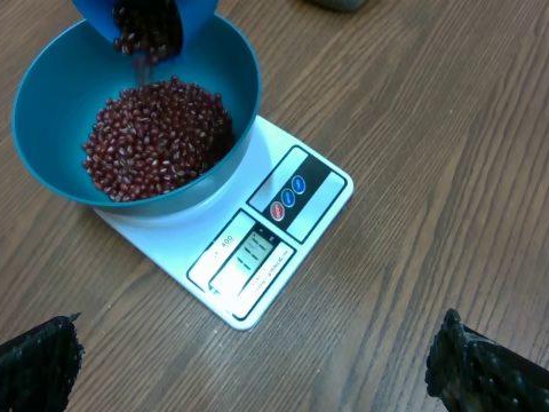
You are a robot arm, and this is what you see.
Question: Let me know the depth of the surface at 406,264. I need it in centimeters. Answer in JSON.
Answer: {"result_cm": 29.6}

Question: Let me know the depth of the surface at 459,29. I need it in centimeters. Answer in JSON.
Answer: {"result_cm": 39.3}

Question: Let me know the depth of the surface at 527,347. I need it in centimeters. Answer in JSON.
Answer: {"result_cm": 27.0}

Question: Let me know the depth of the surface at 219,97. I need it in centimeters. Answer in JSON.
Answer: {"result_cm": 29.7}

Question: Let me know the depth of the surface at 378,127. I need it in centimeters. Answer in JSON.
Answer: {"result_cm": 34.7}

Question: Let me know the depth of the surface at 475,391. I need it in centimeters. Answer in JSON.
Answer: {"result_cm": 8.2}

